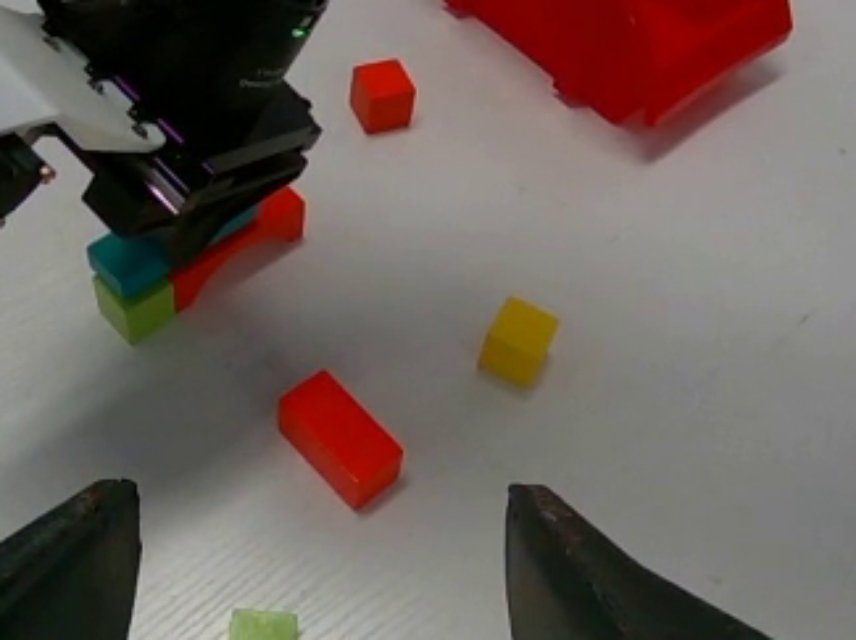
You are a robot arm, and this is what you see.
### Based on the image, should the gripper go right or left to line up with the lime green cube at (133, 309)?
left

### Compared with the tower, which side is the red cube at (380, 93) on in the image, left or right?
right

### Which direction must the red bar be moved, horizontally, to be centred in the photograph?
right

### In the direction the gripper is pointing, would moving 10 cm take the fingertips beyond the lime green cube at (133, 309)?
no

